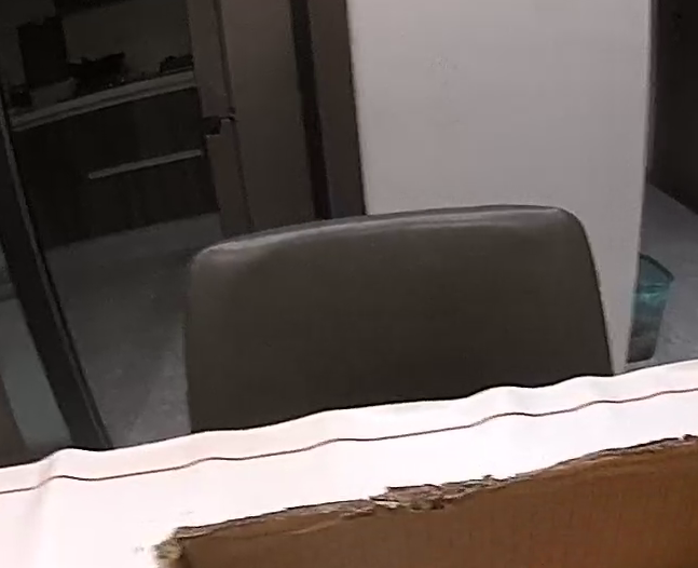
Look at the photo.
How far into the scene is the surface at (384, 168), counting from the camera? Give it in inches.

50.5

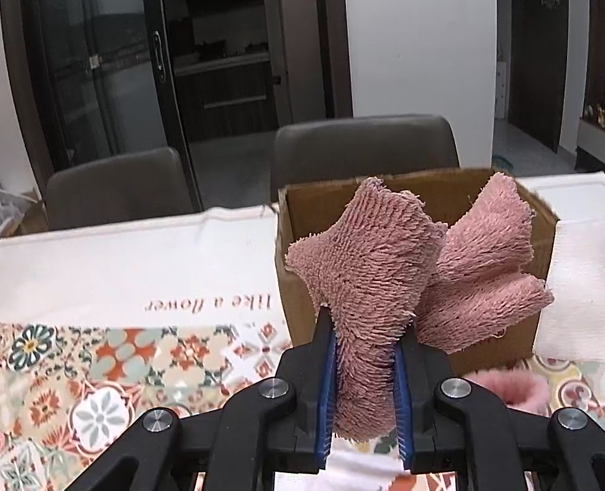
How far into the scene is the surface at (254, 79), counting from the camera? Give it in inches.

123.0

